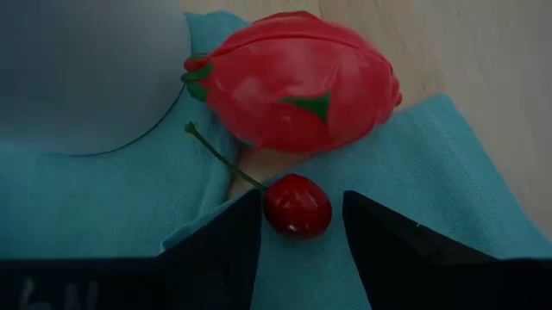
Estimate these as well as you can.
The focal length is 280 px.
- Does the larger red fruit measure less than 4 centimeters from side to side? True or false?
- False
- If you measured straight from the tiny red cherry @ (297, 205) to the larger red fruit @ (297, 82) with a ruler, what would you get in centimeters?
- 4.0 centimeters
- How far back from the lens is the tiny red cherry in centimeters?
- 9.4 centimeters
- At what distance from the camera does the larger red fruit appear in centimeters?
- 8.0 centimeters
